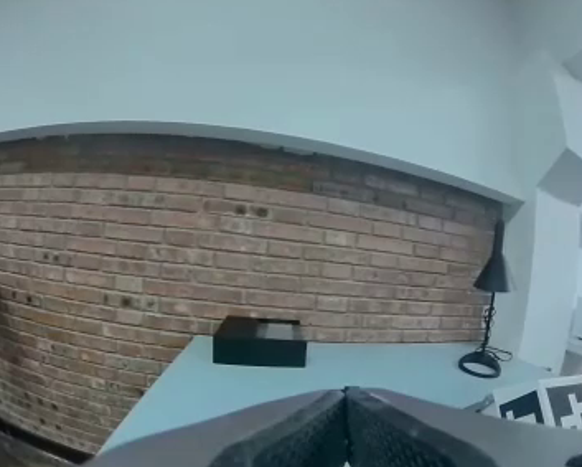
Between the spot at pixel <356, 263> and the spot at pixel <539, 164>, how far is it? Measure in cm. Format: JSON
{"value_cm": 90.0}

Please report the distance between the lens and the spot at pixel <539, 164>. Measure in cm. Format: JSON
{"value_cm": 72.1}

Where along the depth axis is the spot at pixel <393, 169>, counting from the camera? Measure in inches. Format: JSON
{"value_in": 35.8}

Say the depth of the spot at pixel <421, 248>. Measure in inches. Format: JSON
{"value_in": 35.1}

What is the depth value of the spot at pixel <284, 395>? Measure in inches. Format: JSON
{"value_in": 19.5}

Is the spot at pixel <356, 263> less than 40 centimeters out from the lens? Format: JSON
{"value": false}

